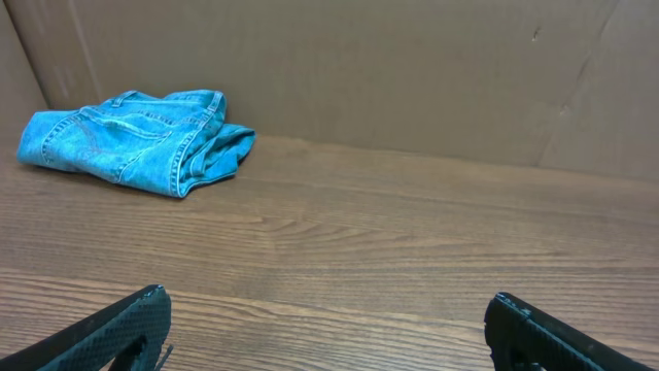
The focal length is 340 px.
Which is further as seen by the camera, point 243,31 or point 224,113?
point 224,113

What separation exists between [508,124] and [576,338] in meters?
0.595

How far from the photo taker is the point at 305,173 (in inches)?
19.93

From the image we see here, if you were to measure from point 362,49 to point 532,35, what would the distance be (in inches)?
10.26

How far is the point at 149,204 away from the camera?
400 mm

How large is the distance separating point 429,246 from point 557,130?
38.5cm

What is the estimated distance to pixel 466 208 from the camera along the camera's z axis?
471 mm

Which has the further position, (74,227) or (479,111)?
(479,111)

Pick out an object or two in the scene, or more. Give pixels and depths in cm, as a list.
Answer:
- brown cardboard wall (413, 71): 54.4 cm

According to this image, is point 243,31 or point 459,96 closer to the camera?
point 243,31

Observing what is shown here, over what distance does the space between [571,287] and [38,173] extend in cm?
65.6

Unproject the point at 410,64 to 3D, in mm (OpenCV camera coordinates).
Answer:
(128, -197, 538)

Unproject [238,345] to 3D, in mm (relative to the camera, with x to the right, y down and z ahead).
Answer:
(-72, 123, 258)

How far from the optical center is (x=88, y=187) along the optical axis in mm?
417

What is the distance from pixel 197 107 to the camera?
1.688ft

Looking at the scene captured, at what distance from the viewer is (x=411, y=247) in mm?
383

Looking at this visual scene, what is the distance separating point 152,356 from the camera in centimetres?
8.7

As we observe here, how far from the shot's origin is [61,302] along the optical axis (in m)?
0.272
